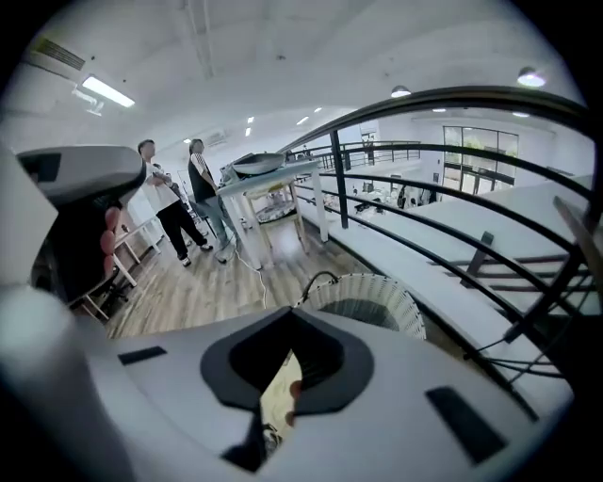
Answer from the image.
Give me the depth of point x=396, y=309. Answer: Looks like 404 mm.
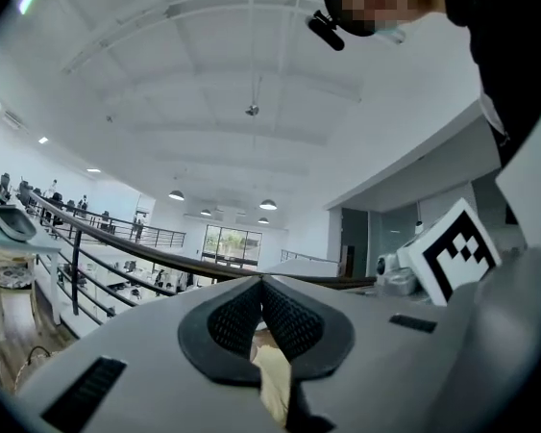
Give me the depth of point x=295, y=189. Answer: Looks like 5955 mm.
